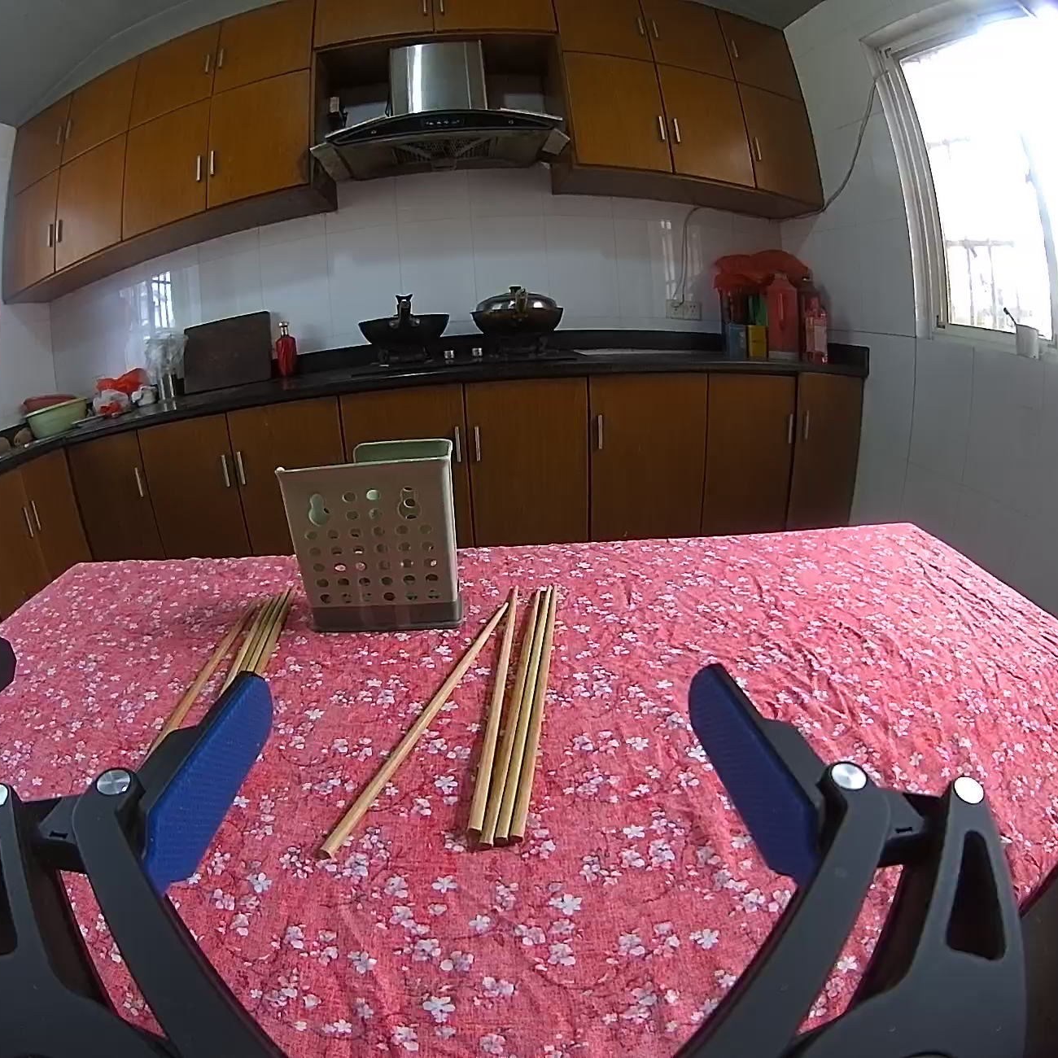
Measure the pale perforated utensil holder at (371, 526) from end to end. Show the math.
Real size ≈ 15.2 cm
Endpoints: (362, 445), (376, 629)
Size in pixels = √((376 − 362)² + (629 − 445)²) = 185 px
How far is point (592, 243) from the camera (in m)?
1.78
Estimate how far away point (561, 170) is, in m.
1.52
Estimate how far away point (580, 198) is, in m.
1.71
